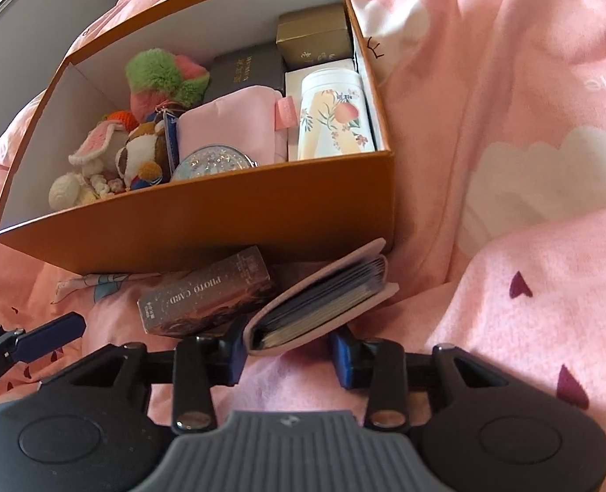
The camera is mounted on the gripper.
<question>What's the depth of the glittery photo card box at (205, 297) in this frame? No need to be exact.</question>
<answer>0.19 metres</answer>
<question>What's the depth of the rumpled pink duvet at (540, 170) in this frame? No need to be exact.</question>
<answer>0.17 metres</answer>
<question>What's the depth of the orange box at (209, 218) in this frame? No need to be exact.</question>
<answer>0.16 metres</answer>
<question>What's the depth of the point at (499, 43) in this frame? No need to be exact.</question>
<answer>0.17 metres</answer>
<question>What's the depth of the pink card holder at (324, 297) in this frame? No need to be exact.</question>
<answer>0.12 metres</answer>
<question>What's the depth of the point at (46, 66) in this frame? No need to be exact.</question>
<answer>1.08 metres</answer>
